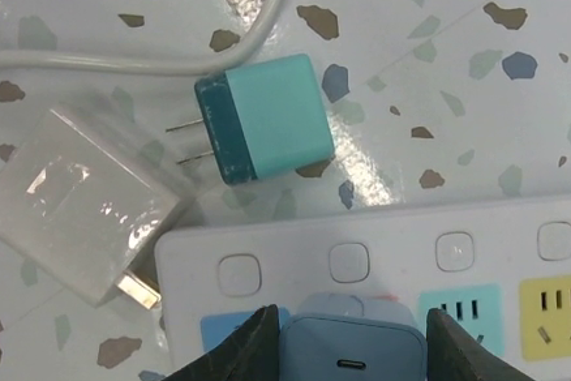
Q: Does the teal charger at x=262, y=108 stretch wider than 26mm?
A: yes
Q: How far is the white adapter at x=82, y=206 to the teal charger at x=262, y=108? Tell me briefly.
A: About 74mm, straight-line.
